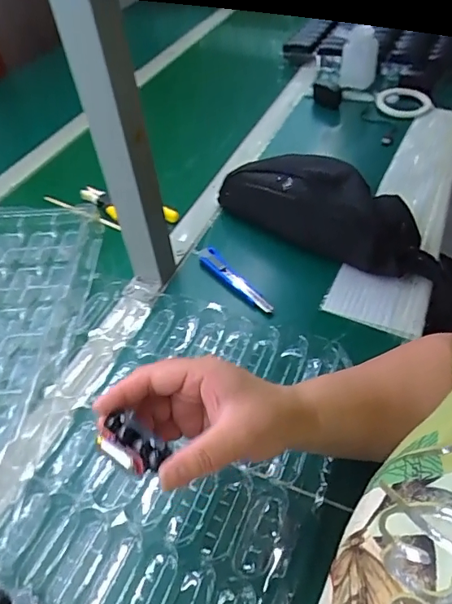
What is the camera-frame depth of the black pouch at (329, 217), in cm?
62.1
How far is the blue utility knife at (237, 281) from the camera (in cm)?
59.7
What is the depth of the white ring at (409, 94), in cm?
86.8
